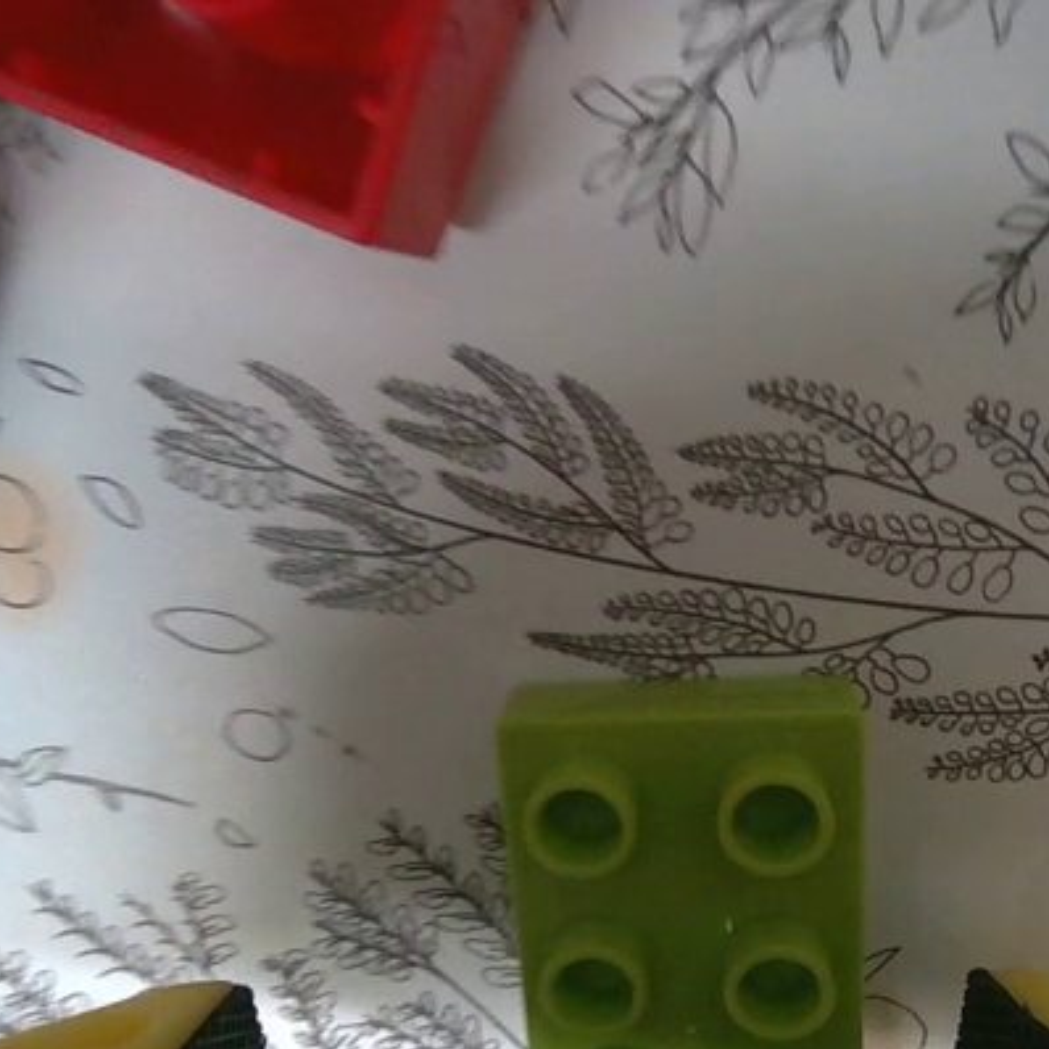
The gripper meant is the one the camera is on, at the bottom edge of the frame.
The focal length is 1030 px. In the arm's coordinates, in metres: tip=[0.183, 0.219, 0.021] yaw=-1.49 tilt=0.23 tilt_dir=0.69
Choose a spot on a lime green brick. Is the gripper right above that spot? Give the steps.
Lime green brick: pixel (686, 815)
Going straight down, the gripper lands at: (611, 1023)
Gap right in the picture ≈ 0.007 m
Gap up in the picture ≈ 0.021 m
Picture right, in the arm's axes = (cos(yaw), sin(yaw)) = (cos(-1.49), sin(-1.49)) = (0.081, -0.997)
Picture up, in the arm's axes = (-sin(yaw), cos(yaw)) = (0.997, 0.081)
Move = gap right * picture right + gap up * picture up = 0.007 * (0.081, -0.997) + 0.021 * (0.997, 0.081) = (0.022, -0.005) m
Target = tip + move = (0.183, 0.219) + (0.022, -0.005) = (0.205, 0.214) m
Length of the move = sqrt(0.022^2 + (-0.005)^2) = 0.023 m
Lined up (within 0.02 m)? 0.023 >= 0.02, so no
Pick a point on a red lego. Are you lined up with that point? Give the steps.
Red lego: pixel (264, 80)
Going straight down, the gripper lands at: (611, 1023)
Gap right in the picture ≈ -0.026 m
Gap up in the picture ≈ 0.079 m
Picture right, in the arm's axes = (cos(yaw), sin(yaw)) = (cos(-1.49), sin(-1.49)) = (0.081, -0.997)
Picture up, in the arm's axes = (-sin(yaw), cos(yaw)) = (0.997, 0.081)
Move = gap right * picture right + gap up * picture up = -0.026 * (0.081, -0.997) + 0.079 * (0.997, 0.081) = (0.077, 0.032) m
Target = tip + move = (0.183, 0.219) + (0.077, 0.032) = (0.260, 0.251) m
Length of the move = sqrt(0.077^2 + 0.032^2) = 0.083 m
Lined up (within 0.02 m)? 0.083 >= 0.02, so no
